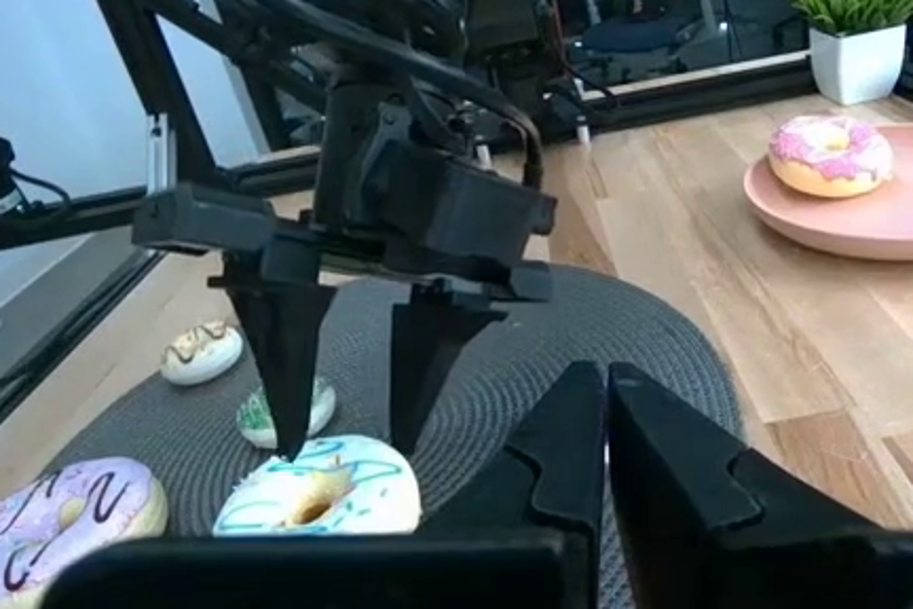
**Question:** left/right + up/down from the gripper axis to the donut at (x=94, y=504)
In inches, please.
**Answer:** It's 8.2 inches to the left and 5.8 inches down in the gripper's frame.

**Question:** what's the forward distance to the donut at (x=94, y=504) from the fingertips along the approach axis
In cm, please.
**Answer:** 14.9 centimeters ahead.

